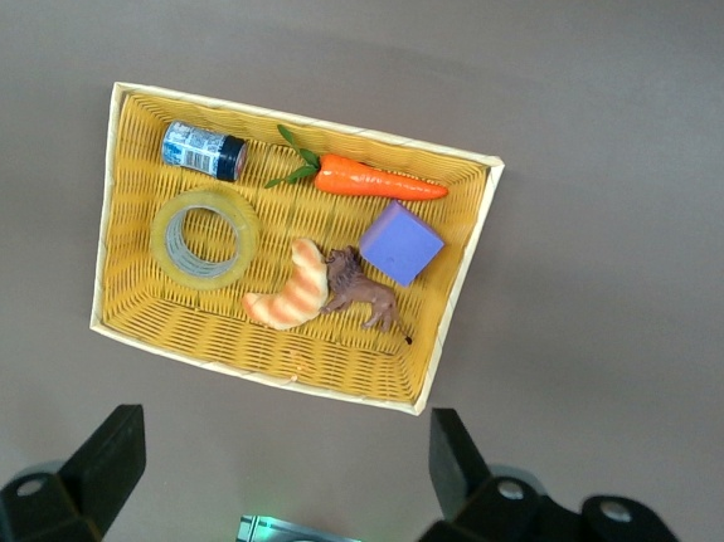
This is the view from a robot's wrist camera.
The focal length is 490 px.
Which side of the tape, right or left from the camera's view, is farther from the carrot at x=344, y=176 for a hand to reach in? left
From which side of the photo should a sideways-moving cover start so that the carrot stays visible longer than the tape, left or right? left
